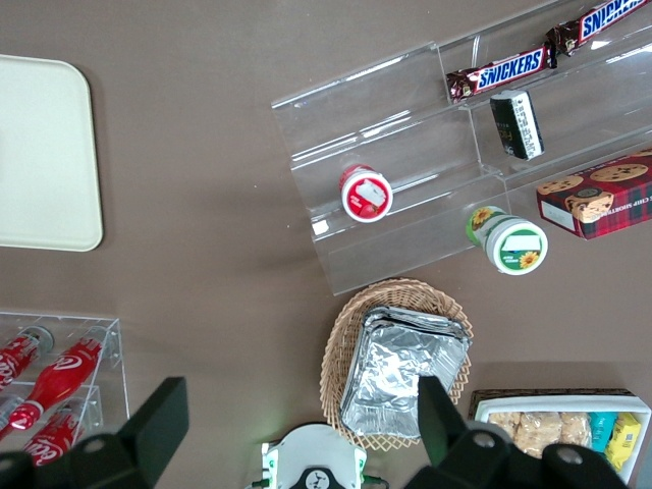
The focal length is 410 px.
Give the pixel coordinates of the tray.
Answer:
(46,153)

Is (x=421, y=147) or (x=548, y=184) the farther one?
(x=421, y=147)

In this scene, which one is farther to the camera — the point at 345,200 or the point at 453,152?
the point at 453,152

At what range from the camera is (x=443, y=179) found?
0.58 m

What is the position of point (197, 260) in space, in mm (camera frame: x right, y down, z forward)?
(-201, 28, 602)

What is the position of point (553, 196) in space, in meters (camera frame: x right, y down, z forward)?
(0.243, -0.050, 0.447)

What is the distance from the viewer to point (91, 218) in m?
0.57

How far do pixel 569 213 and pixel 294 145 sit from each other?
34.1 cm

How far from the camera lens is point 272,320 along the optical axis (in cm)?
63.8

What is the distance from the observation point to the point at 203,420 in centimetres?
68.8

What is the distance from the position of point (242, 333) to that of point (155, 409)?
54.0 cm

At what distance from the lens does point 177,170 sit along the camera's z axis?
0.56 meters

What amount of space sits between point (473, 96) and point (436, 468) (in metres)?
0.48

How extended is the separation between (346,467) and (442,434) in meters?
0.65

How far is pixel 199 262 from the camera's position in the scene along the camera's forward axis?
23.75 inches

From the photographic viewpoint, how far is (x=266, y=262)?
23.94 inches

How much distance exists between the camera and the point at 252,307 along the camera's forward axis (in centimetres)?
62.9

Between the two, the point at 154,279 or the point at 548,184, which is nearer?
the point at 548,184
